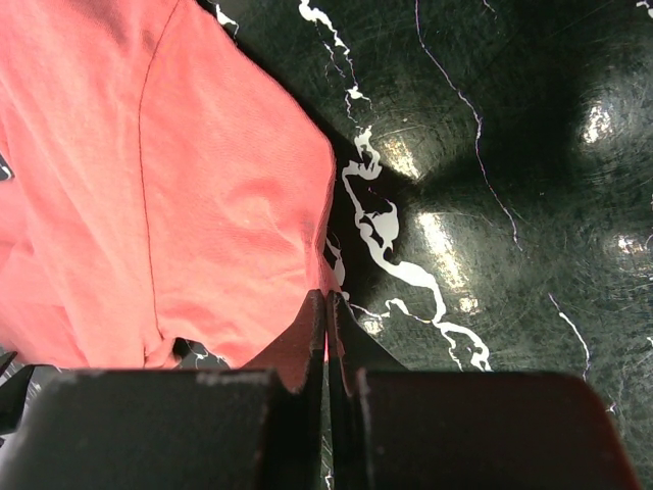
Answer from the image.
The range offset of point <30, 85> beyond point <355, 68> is 41 millimeters.
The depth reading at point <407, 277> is 195 millimeters.
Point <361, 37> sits 156 millimeters from the camera.
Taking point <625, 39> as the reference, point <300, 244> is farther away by 80 millimeters.
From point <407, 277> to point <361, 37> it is 107 millimeters.
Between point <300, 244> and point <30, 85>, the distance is 162 millimeters.
